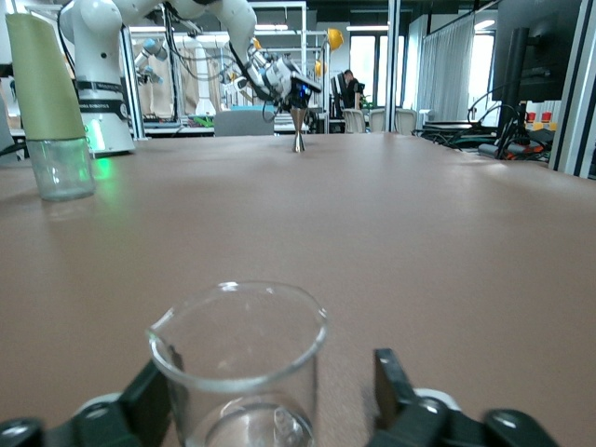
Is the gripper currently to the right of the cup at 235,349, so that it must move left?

Yes

